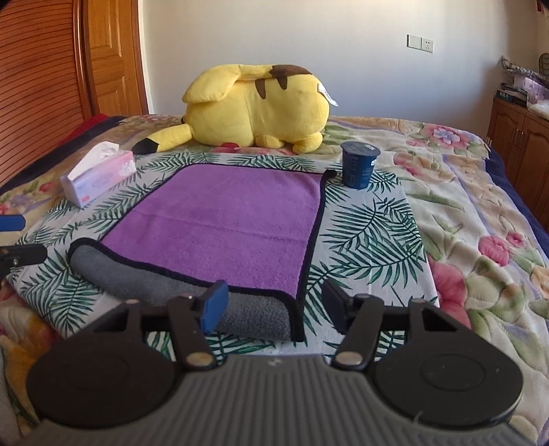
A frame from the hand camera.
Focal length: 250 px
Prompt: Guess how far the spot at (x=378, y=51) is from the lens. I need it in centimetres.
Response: 111.8

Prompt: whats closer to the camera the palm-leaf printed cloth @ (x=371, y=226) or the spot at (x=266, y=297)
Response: spot at (x=266, y=297)

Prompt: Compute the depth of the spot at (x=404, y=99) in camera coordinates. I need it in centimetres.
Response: 124.5

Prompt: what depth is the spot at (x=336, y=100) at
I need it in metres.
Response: 1.373

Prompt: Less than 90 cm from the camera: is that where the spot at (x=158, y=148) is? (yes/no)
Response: yes

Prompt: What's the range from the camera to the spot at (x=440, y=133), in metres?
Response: 0.674

